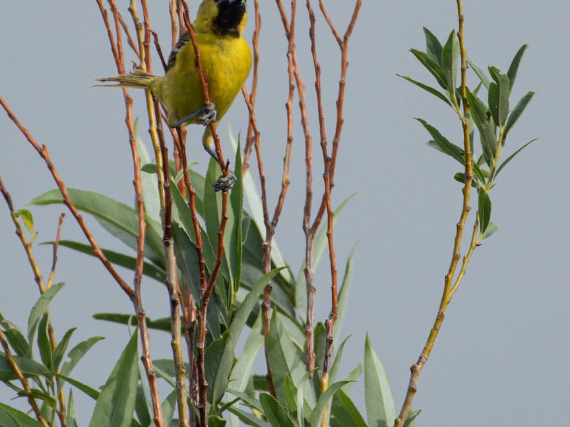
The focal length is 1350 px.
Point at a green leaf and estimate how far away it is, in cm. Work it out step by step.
Position in the image: (235, 337)
Edges: (209, 400), (268, 272)
Size in pixels = √((268 - 209)² + (400 - 272)²) = 141 px
Physical size ≈ 7.9 cm
Depth = focal length · physical size / size in pixels = 1350 · 7.9 / 141 = 75.6 cm
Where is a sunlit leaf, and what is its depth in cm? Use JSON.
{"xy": [377, 393], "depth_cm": 79.1}
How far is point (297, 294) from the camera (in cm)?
92.0
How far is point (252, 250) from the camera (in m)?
0.932
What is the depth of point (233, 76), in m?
1.009
